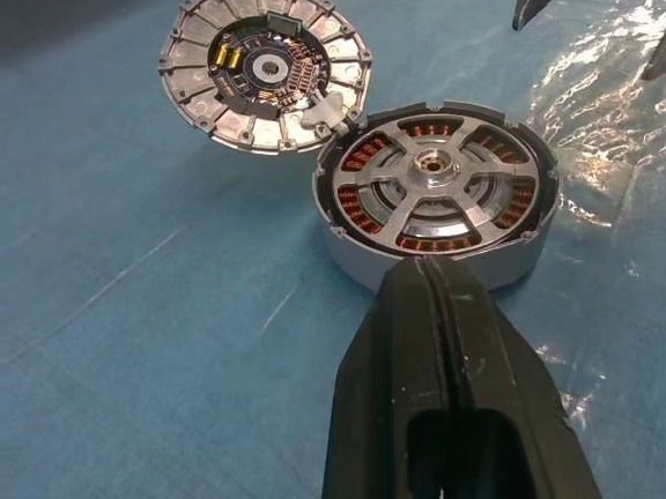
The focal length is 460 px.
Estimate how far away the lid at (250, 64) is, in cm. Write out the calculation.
Physical span ≈ 9.1 cm
Edge pixels: (165, 44), (365, 93)
Apparent span = √((365 - 165)² + (93 - 44)²) = 206 px
Distance = focal length × physical span / apparent span = 460 × 9.1 / 206 = 20.3 cm
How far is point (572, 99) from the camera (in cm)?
26.1
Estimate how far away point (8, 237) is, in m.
0.222
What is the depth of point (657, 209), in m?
0.200
